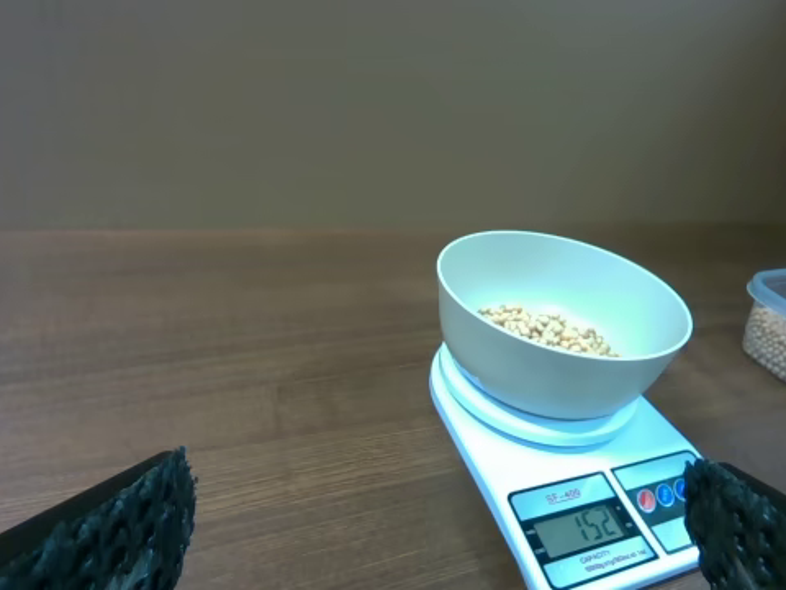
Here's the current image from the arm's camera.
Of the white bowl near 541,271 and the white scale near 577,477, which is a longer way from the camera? the white bowl
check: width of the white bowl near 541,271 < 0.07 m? no
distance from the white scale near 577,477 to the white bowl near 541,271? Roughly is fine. 0.17 m
